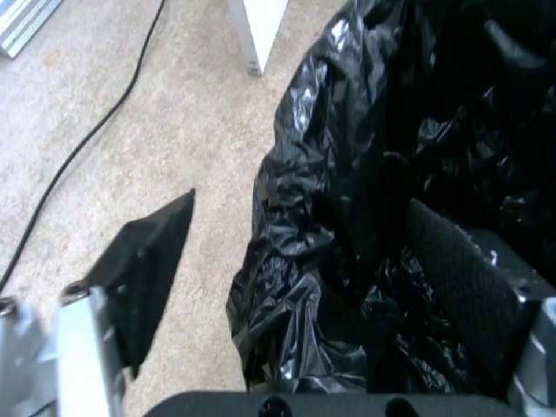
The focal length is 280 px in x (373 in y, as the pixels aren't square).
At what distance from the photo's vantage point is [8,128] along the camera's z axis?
632mm

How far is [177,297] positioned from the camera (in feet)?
1.291

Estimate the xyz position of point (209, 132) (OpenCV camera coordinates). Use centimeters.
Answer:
(-12.1, -9.5, 49.9)

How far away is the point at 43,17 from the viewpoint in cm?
78.9

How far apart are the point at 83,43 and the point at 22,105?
0.582 ft

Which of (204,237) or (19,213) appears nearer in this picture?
(204,237)

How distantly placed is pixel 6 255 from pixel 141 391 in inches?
13.62

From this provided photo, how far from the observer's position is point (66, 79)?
2.165 ft

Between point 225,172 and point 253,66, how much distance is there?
0.169m

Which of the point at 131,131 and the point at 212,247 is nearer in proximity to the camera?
the point at 212,247

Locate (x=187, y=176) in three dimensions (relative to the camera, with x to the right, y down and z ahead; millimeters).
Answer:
(-151, -35, 472)

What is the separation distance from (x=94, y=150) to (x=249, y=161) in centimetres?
32.4

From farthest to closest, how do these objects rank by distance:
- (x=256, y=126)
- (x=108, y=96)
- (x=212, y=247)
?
(x=108, y=96)
(x=256, y=126)
(x=212, y=247)

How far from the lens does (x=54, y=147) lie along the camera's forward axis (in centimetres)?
57.3

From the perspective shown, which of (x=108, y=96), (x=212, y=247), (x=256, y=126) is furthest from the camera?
(x=108, y=96)

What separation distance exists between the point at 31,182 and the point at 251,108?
1.481ft

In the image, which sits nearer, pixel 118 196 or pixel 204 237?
pixel 204 237

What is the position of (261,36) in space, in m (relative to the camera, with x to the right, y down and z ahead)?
(-0.029, -0.227, 0.507)

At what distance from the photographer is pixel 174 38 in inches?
24.62

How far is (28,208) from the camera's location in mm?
522

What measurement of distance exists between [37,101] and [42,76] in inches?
2.69

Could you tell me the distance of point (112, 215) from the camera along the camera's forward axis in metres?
0.475

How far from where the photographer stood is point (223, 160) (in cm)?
47.1
